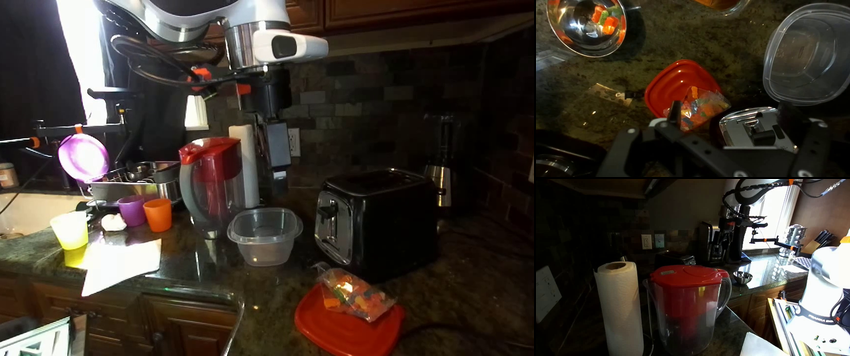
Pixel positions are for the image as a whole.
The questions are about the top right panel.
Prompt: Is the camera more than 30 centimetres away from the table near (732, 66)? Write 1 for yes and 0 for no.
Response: 1

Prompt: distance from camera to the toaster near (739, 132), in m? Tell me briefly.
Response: From the lens, the toaster near (739, 132) is about 0.35 metres away.

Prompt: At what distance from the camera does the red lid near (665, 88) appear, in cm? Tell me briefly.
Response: The depth of the red lid near (665, 88) is 40 centimetres.

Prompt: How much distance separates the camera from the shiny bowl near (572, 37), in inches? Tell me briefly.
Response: Along the camera's viewing axis, the shiny bowl near (572, 37) is 12 inches out.

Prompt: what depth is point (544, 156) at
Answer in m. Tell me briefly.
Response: Seen from the camera, point (544, 156) lies at a depth of 0.41 metres.

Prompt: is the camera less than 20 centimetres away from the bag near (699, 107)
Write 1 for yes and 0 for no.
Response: 0

